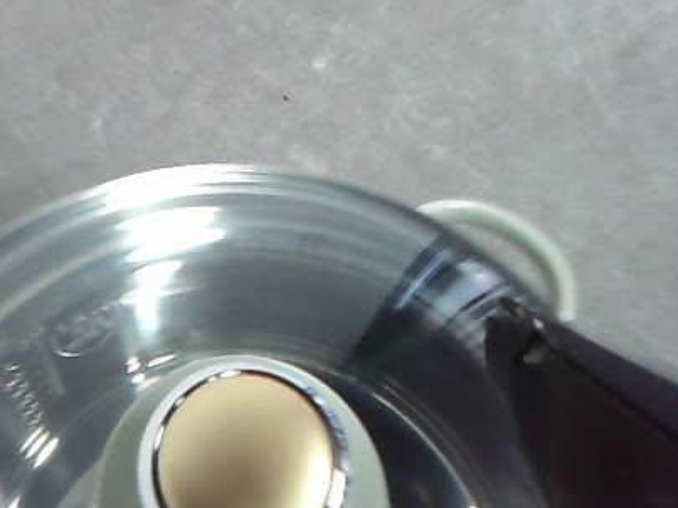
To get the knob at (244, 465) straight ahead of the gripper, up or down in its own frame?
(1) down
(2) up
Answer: 1
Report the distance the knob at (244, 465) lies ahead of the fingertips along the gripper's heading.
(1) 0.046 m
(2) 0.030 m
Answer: 2
